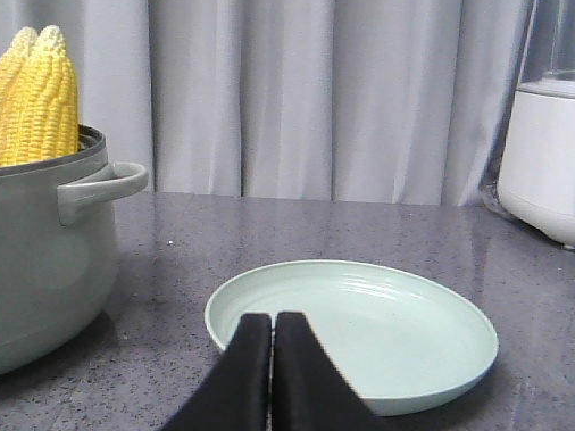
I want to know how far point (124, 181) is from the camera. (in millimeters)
Depth: 343 millimeters.
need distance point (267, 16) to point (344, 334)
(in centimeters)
Close to 48.9 centimeters.
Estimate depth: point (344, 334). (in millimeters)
It's 416 millimeters away.
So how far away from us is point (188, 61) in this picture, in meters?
About 0.763 meters from the camera.
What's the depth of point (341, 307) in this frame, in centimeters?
Its depth is about 45.3 centimeters.
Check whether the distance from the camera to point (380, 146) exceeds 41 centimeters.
yep
